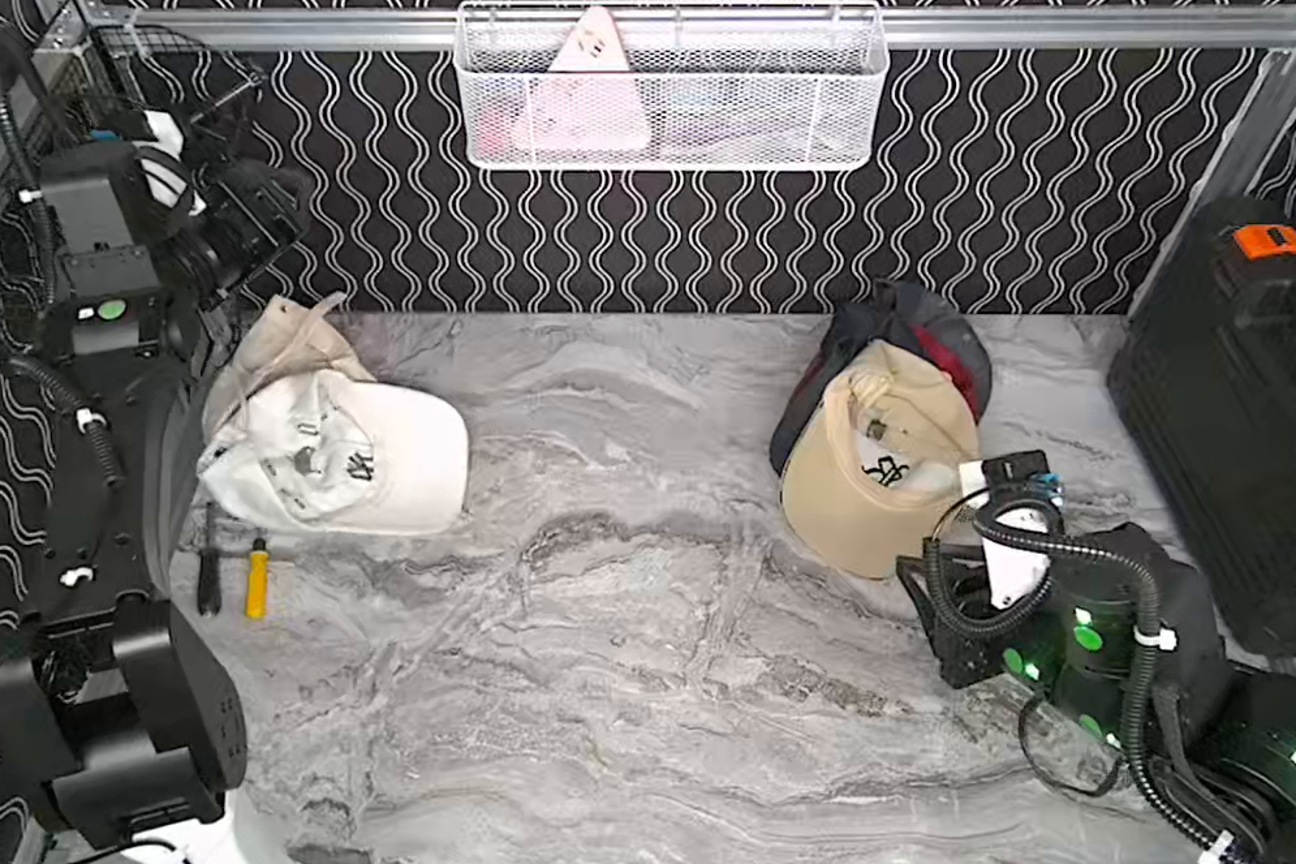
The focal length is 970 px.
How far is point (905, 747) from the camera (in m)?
0.894
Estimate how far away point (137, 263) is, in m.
0.616
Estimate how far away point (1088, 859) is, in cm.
83.0
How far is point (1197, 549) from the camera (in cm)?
98.3
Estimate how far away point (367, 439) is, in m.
1.059
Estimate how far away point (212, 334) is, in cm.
124.7
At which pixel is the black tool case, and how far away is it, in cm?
(1247, 382), 89.1 cm
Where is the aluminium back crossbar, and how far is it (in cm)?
(112, 26), 92.9 cm
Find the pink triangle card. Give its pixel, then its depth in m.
(562, 114), 0.893 m
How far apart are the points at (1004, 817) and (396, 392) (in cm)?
72.1
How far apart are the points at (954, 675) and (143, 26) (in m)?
0.914
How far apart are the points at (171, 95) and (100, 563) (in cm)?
71.7
